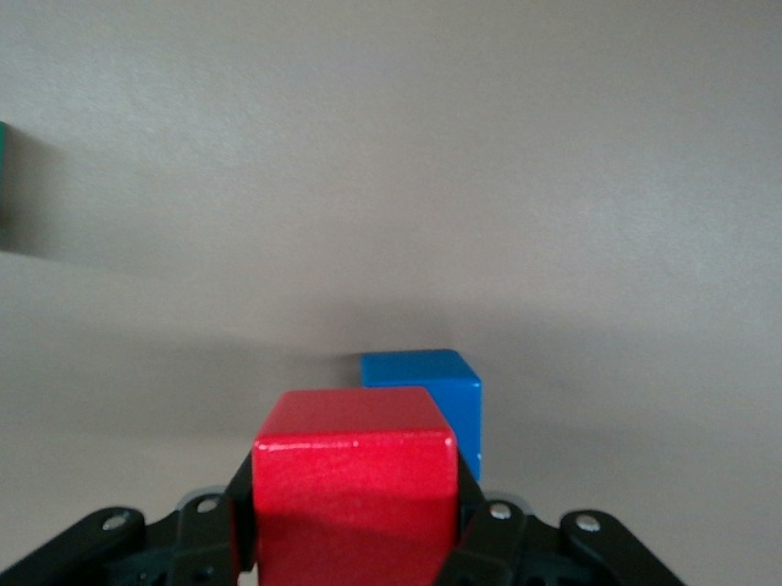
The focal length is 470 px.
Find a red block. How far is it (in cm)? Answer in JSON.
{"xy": [354, 464], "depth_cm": 11.8}
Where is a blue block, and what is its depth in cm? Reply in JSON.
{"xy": [441, 371], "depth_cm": 20.8}
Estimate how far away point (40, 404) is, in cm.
22.5
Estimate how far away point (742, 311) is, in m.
0.257
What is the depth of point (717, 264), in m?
0.251
